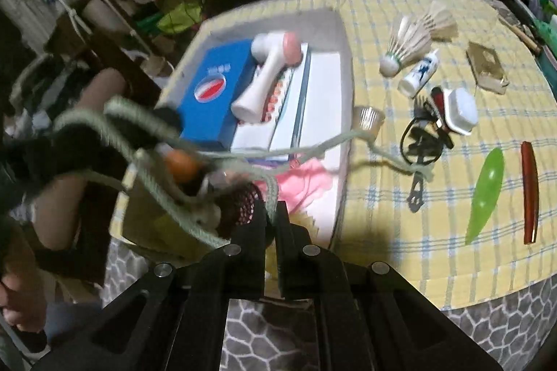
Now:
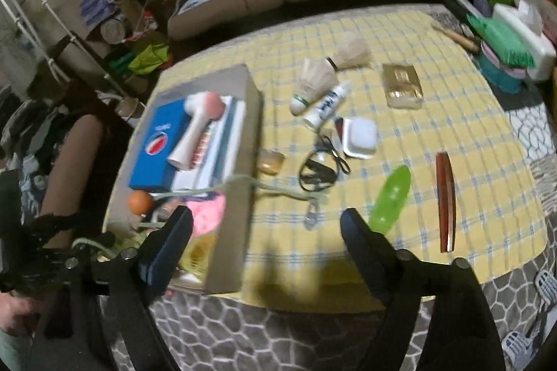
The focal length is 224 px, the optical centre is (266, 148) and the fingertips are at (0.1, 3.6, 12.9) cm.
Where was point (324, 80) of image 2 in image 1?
[420, 43]
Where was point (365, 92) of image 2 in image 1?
[454, 66]
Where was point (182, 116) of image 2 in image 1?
[247, 58]
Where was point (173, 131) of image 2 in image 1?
[233, 75]
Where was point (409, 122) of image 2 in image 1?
[497, 106]
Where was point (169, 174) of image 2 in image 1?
[230, 127]
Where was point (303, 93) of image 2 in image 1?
[398, 52]
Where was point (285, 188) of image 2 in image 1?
[392, 157]
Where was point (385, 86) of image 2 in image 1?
[474, 64]
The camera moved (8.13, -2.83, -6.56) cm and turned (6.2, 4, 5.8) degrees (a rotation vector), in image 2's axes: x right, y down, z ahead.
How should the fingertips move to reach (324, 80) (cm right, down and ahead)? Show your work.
Same point in image 1: (420, 43)
Lens distortion: too large to triangulate
Estimated depth: about 29.8 cm
Right of the camera: about 8.1 cm
Down from the camera: about -9.6 cm
From the fingertips = (right, down, depth) - fingertips = (8.1, -9.6, 29.8) - (0.1, 3.6, 12.9) = (8.0, -13.2, 16.9) cm
Between the fingers? no
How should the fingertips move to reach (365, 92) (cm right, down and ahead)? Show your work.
Same point in image 1: (454, 66)
Lens distortion: too large to triangulate
Estimated depth: about 30.4 cm
Right of the camera: about 14.8 cm
Down from the camera: about -8.4 cm
From the fingertips = (right, down, depth) - fingertips = (14.8, -8.4, 30.4) - (0.1, 3.6, 12.9) = (14.7, -12.0, 17.5) cm
Between the fingers? no
